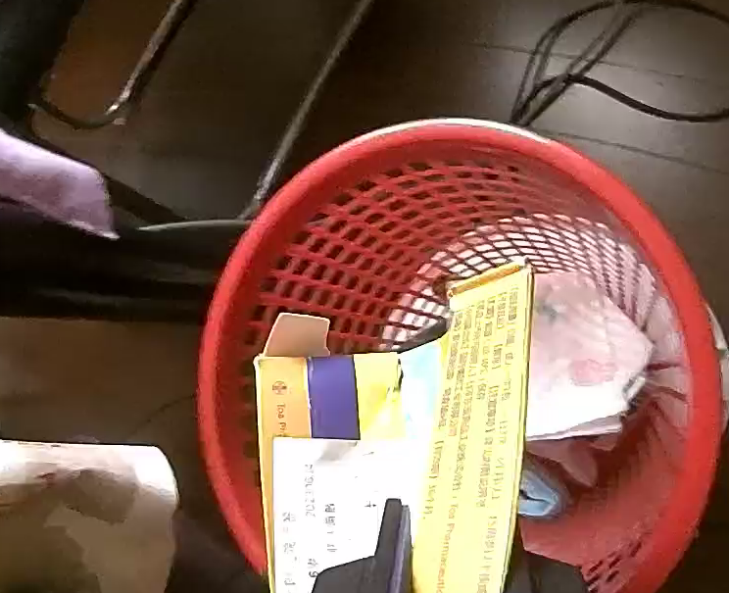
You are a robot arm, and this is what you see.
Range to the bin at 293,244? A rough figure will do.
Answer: 10 inches.
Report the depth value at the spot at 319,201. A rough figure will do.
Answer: 10 inches.
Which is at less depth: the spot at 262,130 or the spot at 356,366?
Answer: The spot at 356,366.
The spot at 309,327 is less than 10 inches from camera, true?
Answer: Yes.
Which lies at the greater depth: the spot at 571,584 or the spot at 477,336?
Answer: The spot at 477,336.
